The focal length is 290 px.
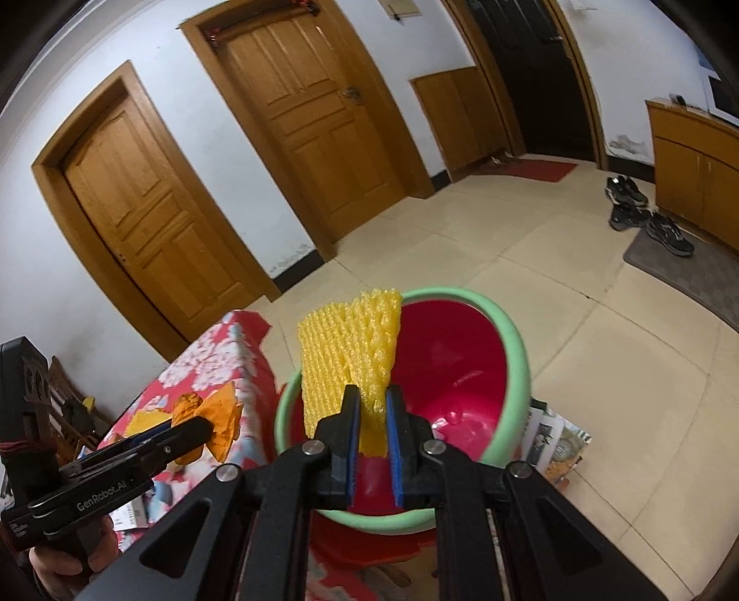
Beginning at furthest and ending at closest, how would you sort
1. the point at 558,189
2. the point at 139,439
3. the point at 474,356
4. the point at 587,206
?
the point at 558,189, the point at 587,206, the point at 474,356, the point at 139,439

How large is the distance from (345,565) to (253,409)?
0.188 meters

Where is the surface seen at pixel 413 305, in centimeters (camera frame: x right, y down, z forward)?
(4.8, -1.7, 31.4)

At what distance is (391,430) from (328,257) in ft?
6.056

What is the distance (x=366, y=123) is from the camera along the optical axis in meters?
1.729

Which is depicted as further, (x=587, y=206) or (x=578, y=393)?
(x=587, y=206)

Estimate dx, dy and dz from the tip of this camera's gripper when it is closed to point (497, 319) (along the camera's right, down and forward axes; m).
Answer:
(0.100, -0.038, 0.081)

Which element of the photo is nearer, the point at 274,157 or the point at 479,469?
the point at 479,469

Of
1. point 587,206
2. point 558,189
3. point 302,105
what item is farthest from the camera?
point 302,105

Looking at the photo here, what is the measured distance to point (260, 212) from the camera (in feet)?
5.030

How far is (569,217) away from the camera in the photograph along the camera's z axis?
3.558ft

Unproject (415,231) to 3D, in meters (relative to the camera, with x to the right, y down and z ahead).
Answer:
(0.272, -0.538, 1.625)

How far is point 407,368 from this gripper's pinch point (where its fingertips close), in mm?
262

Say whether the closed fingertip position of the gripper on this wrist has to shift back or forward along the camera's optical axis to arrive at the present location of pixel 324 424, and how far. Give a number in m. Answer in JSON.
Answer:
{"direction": "back", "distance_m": 0.037}

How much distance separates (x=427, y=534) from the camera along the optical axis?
298 millimetres

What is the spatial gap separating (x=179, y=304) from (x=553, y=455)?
2241mm

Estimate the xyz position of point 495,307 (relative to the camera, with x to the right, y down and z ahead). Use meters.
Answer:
(0.104, -0.011, 0.220)

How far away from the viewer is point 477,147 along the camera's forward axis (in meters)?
1.863

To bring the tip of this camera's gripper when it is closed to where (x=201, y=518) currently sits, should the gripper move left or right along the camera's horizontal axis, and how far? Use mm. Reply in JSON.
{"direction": "left", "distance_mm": 45}

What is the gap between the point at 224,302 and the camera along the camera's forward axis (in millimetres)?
1886

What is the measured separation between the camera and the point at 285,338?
1.425 m

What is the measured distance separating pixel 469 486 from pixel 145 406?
0.590 meters

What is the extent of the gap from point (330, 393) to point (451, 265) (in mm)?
1209

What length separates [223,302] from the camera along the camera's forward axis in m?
1.884

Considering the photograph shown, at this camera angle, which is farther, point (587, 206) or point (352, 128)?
point (352, 128)

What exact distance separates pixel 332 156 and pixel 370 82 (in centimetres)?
62.3

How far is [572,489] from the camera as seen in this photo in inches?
17.00
